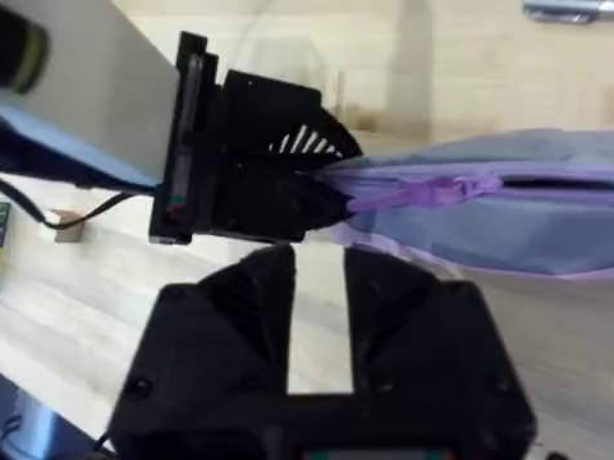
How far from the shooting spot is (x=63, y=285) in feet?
1.81

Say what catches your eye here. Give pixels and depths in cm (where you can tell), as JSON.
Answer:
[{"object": "pull cord", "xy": [425, 192]}, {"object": "bag", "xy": [541, 210], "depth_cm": 21.6}]

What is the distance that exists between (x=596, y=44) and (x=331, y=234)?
21.6cm

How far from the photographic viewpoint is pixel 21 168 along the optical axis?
0.22m

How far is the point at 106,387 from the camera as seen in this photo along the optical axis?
502mm

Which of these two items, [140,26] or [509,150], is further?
[140,26]

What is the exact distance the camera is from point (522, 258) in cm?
25.2

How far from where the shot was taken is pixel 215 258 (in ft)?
1.43

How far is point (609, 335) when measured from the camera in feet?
0.91

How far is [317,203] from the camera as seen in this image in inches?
10.29

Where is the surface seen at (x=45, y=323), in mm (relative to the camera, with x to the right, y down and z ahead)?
(-311, 112, 563)

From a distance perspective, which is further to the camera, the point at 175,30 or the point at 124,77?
the point at 175,30

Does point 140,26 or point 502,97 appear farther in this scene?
point 140,26

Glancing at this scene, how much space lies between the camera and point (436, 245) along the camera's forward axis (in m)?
0.28

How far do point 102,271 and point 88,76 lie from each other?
39.6 centimetres

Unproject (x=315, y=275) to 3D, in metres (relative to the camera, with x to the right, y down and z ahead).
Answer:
(0.007, 0.037, 0.381)

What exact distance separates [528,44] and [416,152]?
0.458 ft

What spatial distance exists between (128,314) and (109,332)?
0.04 metres
